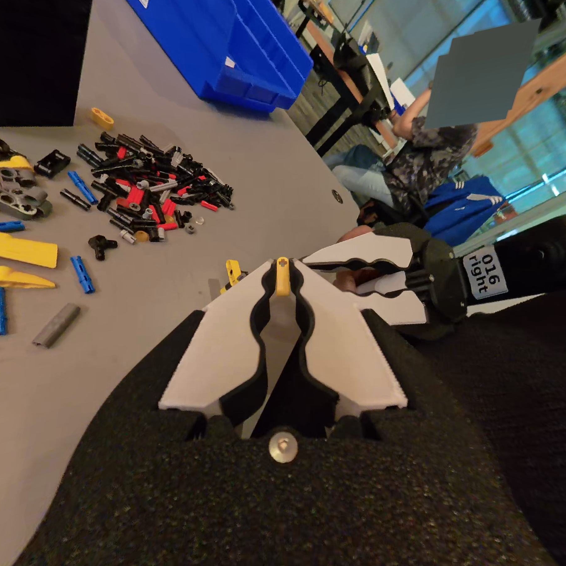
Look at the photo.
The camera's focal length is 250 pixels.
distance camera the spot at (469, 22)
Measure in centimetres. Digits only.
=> 446.6
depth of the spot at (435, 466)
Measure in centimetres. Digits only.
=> 5.1
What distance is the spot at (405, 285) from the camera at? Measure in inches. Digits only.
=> 8.3
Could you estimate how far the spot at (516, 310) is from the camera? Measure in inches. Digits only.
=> 8.9
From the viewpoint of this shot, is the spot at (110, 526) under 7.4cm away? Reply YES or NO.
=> YES
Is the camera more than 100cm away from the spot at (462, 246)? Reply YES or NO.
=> YES
